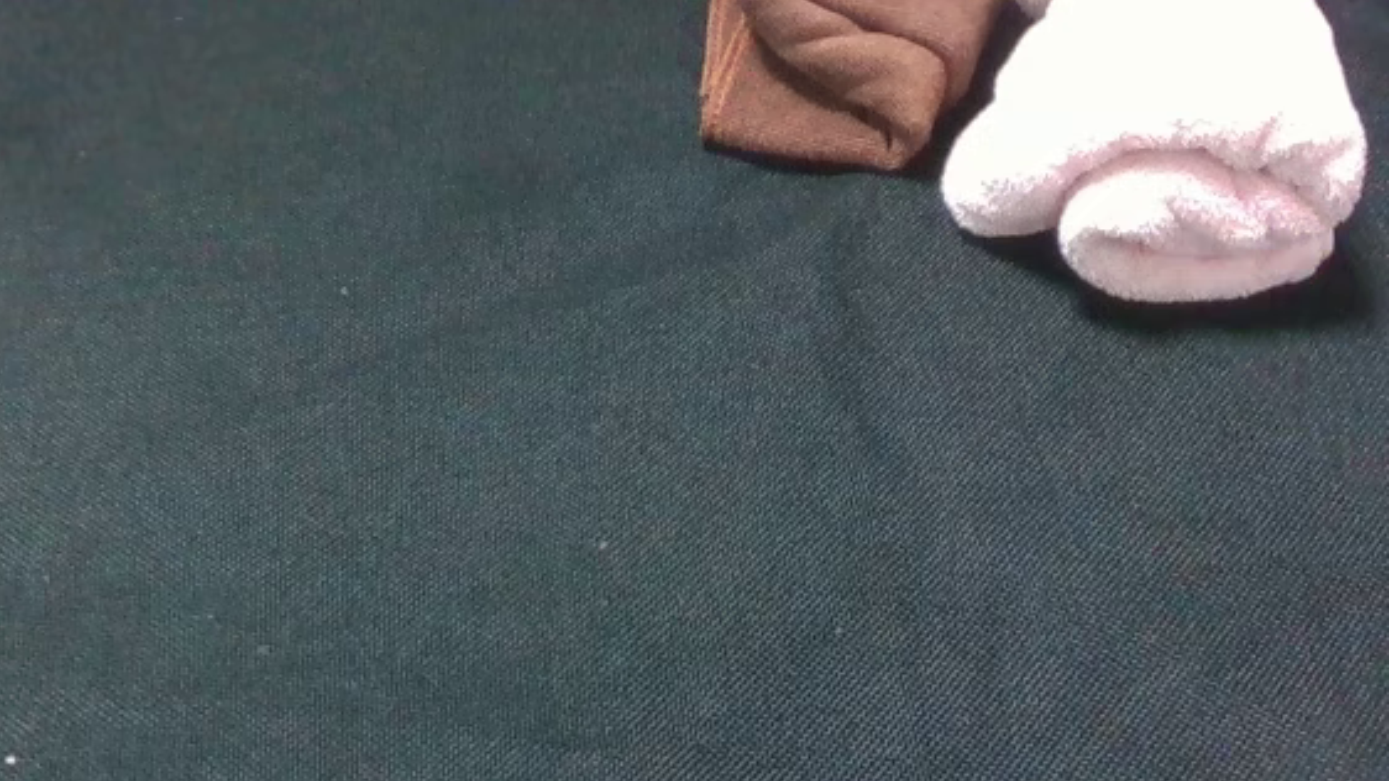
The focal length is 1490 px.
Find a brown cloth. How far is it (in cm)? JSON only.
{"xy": [848, 63], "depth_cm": 47.2}
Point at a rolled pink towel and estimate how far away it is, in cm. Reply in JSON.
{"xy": [1167, 142], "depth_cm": 41.7}
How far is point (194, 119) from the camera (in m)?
0.524
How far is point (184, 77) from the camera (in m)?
0.535
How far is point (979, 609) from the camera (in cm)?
40.9
